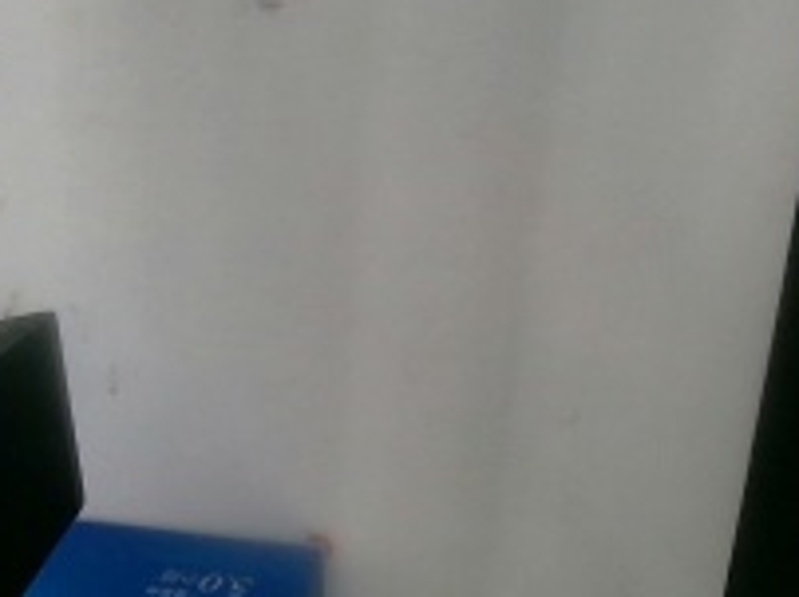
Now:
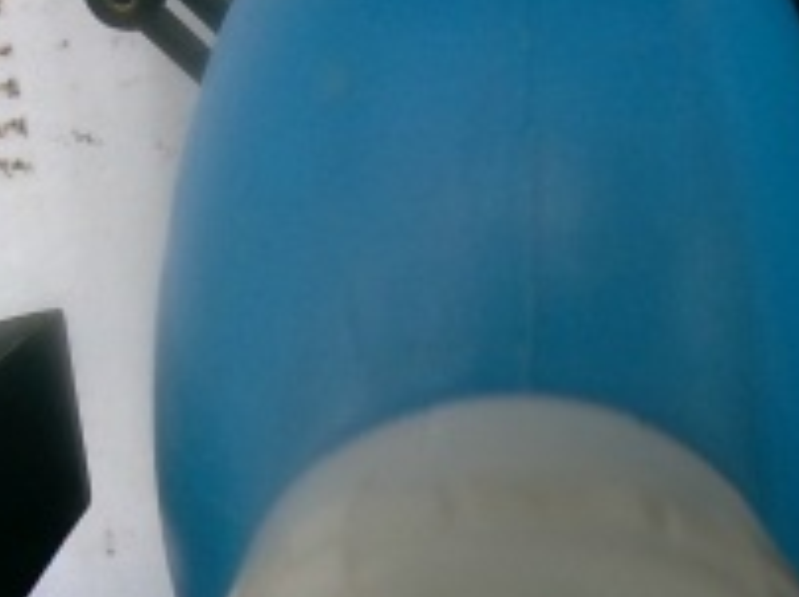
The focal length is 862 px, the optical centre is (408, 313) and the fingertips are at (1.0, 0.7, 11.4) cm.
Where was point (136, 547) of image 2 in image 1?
[138, 389]
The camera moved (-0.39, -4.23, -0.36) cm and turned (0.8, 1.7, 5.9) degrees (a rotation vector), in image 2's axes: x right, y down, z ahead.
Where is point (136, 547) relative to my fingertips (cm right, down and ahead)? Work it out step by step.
Same point in image 1: (138, 389)
Lens distortion: small
With the camera's turn undone = (138, 389) rotated by (-0.8, -1.7, -5.9) degrees = (119, 431)
Disparity in y = 431 - 547 = -116 px
Pixels from centre = 431 - 313 = 118 px
Depth = (focal length * move down - pixels from centre * move ahead) / disparity = (862 * (-4.23) - 118 * (-0.36)) / (-116) = (-3646.26 - (-42.48)) / (-116) = -3603.78 / (-116) = 31.1 cm
Right of the camera = (x - centre x) * depth / focal length = (136 - 408) * 31.1 / 862 = -9.8 cm
Down from the camera = (y - centre y) * depth / focal length = (547 - 313) * 31.1 / 862 = 8.4 cm
Offset = (right, down, depth) - fingertips = (-9.8, 8.4, 31.1) - (1.0, 0.7, 11.4) = (-10.8, 7.7, 19.7) cm
Between the fingers? no
